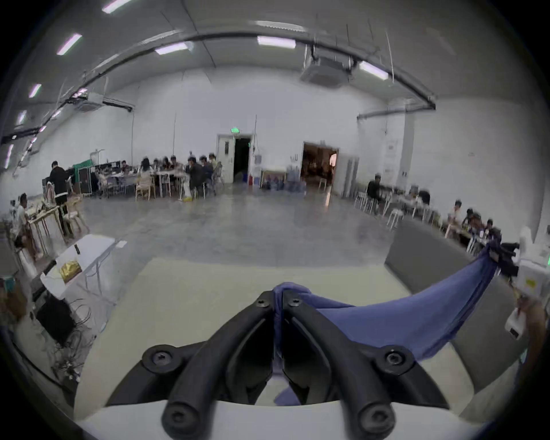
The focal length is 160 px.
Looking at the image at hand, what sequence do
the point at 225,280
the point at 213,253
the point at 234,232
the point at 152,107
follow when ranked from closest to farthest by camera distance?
the point at 225,280 < the point at 213,253 < the point at 234,232 < the point at 152,107

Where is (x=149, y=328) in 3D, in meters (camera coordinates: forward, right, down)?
(0.531, -0.626, 0.537)

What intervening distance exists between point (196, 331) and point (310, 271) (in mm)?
836

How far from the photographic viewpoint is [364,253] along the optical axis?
8.031 ft

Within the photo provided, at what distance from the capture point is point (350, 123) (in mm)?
5633

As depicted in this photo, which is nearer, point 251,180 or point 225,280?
point 225,280

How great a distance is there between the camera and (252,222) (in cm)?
324.9

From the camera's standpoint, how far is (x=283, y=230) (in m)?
3.032

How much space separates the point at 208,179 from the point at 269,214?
220.8 centimetres

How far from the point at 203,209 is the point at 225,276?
9.938 feet

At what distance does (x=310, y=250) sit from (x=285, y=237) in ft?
1.729

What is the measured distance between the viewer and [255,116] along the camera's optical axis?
206.48 inches

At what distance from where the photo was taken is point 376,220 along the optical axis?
4170 mm

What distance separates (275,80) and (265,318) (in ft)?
23.296

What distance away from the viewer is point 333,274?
1.110 metres

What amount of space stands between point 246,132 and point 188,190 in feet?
10.309

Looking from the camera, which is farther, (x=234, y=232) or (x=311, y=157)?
(x=311, y=157)

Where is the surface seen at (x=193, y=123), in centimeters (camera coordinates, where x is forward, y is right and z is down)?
(499.3, -311.1, -368.4)

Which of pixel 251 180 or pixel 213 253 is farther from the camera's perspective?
pixel 251 180

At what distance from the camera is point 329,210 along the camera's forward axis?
4.573m

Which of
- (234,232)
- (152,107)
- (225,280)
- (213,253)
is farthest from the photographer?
(152,107)

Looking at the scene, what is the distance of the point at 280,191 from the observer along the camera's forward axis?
611.6 cm

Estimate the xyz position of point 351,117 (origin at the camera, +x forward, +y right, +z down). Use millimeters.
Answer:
(5519, 3229, -4380)
